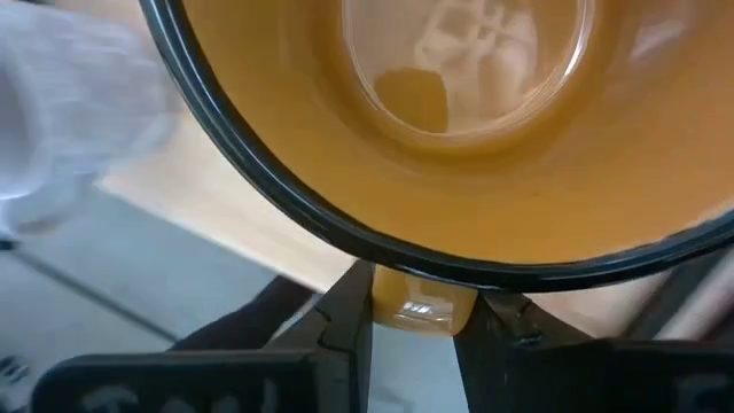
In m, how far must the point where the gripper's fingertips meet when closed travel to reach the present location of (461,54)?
0.081

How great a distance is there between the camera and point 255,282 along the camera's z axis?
1673 millimetres

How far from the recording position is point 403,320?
88 millimetres

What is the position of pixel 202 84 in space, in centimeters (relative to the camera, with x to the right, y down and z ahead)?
(-3.1, -2.3, 6.9)

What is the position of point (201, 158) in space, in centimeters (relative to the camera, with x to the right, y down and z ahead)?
(-12.0, -3.5, 26.6)

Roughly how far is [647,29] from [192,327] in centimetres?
216.2

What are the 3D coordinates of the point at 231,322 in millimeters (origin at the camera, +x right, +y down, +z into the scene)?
(-410, 343, 1108)

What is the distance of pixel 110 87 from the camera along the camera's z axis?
206mm

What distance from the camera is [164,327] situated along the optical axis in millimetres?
1980

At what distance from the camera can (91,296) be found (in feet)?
6.877

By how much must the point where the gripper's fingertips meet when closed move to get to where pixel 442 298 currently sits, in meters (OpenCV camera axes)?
(0.006, 0.002, -0.024)

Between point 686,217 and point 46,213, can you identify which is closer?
point 686,217

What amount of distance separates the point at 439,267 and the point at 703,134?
0.072m

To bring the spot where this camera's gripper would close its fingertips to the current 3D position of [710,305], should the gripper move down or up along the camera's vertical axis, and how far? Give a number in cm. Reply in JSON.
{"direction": "down", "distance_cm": 6.8}

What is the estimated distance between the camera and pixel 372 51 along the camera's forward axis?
0.131 metres

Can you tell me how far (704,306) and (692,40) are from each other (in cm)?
34.0

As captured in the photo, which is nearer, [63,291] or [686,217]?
[686,217]

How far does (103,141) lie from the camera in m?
0.212

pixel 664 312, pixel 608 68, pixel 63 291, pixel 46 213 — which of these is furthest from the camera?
pixel 63 291

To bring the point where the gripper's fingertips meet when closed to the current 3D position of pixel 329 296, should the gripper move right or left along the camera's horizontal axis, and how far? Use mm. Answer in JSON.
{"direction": "left", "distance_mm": 19}

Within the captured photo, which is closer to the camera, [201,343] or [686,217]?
[686,217]

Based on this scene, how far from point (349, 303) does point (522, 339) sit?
3.3cm

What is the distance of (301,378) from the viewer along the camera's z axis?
4.2cm

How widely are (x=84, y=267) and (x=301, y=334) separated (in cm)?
252.0

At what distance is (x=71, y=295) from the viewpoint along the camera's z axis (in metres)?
2.151

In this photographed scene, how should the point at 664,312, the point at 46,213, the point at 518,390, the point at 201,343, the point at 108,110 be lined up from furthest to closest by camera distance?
1. the point at 201,343
2. the point at 664,312
3. the point at 46,213
4. the point at 108,110
5. the point at 518,390

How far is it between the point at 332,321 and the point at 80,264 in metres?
2.528
